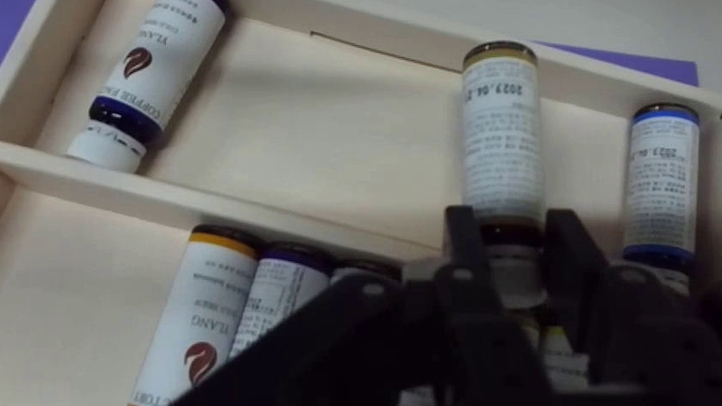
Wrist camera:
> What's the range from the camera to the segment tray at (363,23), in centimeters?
23.7 cm
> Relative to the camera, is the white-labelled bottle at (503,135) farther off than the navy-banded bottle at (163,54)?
Nope
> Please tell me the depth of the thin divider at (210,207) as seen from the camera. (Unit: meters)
0.202 m
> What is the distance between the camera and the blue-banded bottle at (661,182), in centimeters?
21.8 cm
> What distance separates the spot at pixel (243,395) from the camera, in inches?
3.7 in
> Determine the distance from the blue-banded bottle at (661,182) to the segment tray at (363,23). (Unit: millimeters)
125 mm
